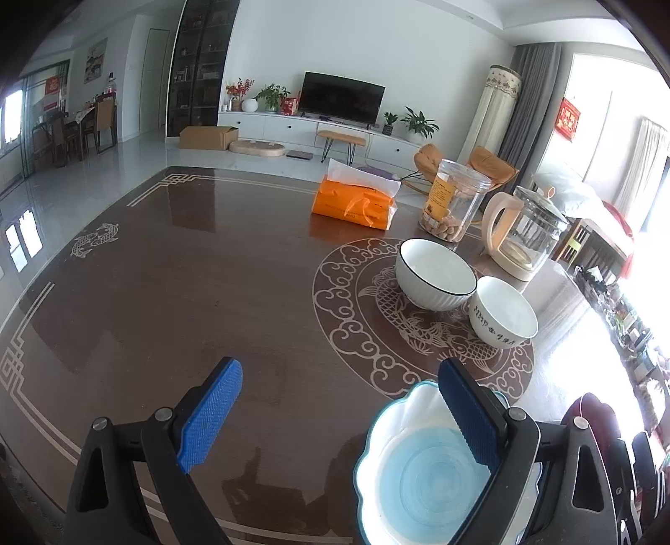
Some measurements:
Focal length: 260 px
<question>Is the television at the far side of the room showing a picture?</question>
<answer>No, its screen is dark.</answer>
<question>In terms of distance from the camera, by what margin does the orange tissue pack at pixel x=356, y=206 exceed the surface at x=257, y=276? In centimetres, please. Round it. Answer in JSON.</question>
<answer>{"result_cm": 14}</answer>
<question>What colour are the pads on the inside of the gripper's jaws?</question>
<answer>The pads are blue.</answer>
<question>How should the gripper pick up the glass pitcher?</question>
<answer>Grip its handle firmly and keep it upright.</answer>
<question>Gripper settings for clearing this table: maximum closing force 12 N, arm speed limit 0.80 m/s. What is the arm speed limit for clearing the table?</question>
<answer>0.80 m/s</answer>
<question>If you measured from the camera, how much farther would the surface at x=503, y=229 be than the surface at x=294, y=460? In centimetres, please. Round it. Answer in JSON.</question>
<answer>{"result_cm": 30}</answer>
